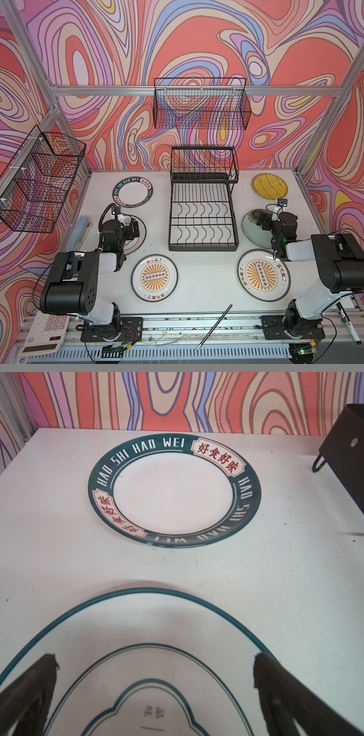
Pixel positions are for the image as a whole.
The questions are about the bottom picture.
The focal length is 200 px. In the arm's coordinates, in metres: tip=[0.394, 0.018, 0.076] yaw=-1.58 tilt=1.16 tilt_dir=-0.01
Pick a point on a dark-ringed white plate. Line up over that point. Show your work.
Dark-ringed white plate: pixel (146, 624)
Spot straight below the gripper: (153, 689)
Gap right in the picture ≈ -0.005 m
Gap up in the picture ≈ 0.040 m
Picture right, in the arm's axes = (cos(yaw), sin(yaw)) = (cos(-1.58), sin(-1.58)) = (-0.009, -1.000)
Picture up, in the arm's axes = (-sin(yaw), cos(yaw)) = (1.000, -0.009)
Move = gap right × picture right + gap up × picture up = -0.005 × (-0.009, -1.000) + 0.040 × (1.000, -0.009) = (0.040, 0.005) m
Goal = tip + move = (0.394, 0.018) + (0.040, 0.005) = (0.434, 0.023) m
Distance to move = √(0.040² + 0.005²) = 0.040 m
Lined up before moving (within 0.02 m)? 0.040 ≥ 0.02, so no
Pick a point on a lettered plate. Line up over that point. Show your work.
Lettered plate: pixel (173, 492)
Spot straight below the gripper: (153, 689)
Gap right in the picture ≈ 0.026 m
Gap up in the picture ≈ 0.195 m
Picture right, in the arm's axes = (cos(yaw), sin(yaw)) = (cos(-1.58), sin(-1.58)) = (-0.009, -1.000)
Picture up, in the arm's axes = (-sin(yaw), cos(yaw)) = (1.000, -0.009)
Move = gap right × picture right + gap up × picture up = 0.026 × (-0.009, -1.000) + 0.195 × (1.000, -0.009) = (0.195, -0.028) m
Goal = tip + move = (0.394, 0.018) + (0.195, -0.028) = (0.589, -0.010) m
Distance to move = √(0.195² + (-0.028)²) = 0.197 m
Lined up before moving (within 0.02 m)? 0.197 ≥ 0.02, so no
